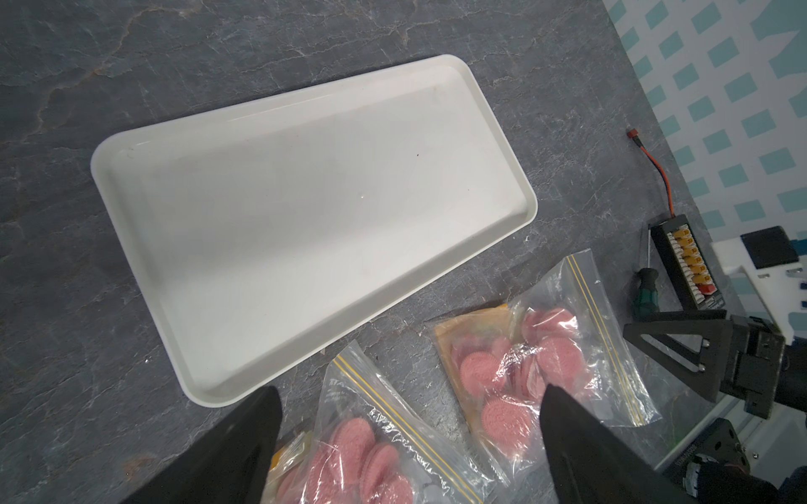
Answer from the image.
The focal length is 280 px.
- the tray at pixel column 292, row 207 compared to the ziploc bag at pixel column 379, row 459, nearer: The ziploc bag.
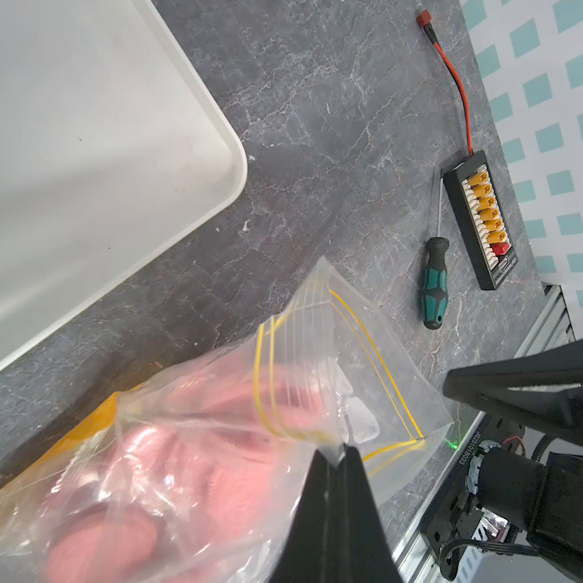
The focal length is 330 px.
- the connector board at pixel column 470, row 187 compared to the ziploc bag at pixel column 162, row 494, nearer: The ziploc bag.
